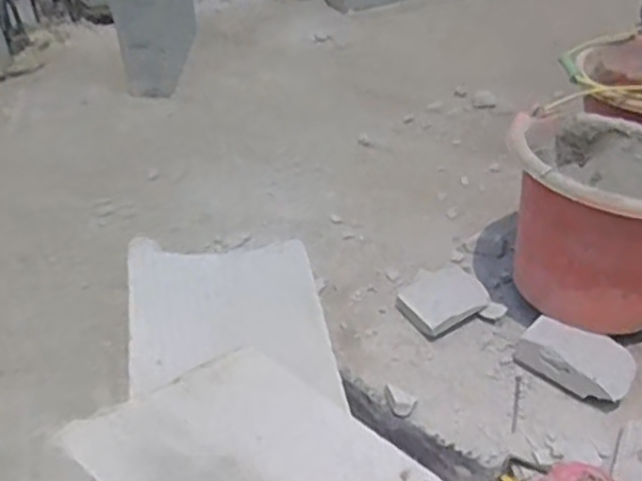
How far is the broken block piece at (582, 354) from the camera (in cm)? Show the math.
Edge pixels: (526, 329), (630, 388)
Physical size ≈ 14.3 cm
Apparent size = sqrt((630 - 526)^2 + (388 - 329)^2) = 120 px
Focal length ≈ 740 px
Depth = focal length * physical size / apparent size = 740 * 14.3 / 120 = 88.2 cm
